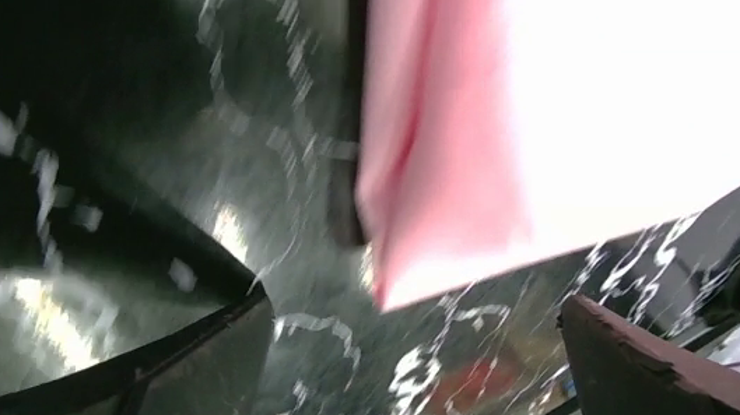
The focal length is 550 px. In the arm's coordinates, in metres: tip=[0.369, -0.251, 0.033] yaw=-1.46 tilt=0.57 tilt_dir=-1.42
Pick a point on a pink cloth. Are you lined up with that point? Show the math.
Pink cloth: pixel (595, 59)
Spot straight below the gripper: (404, 289)
Gap right in the picture ≈ 0.049 m
Gap up in the picture ≈ 0.058 m
Picture right, in the arm's axes = (cos(yaw), sin(yaw)) = (cos(-1.46), sin(-1.46)) = (0.111, -0.994)
Picture up, in the arm's axes = (-sin(yaw), cos(yaw)) = (0.994, 0.111)
Move = gap right · picture right + gap up · picture up = 0.049 · (0.111, -0.994) + 0.058 · (0.994, 0.111) = (0.063, -0.042) m
New position = tip + move = (0.369, -0.251) + (0.063, -0.042) = (0.432, -0.293) m
Length of the move = √(0.063² + (-0.042)²) = 0.076 m
Lined up (within 0.02 m)? 0.076 ≥ 0.02, so no
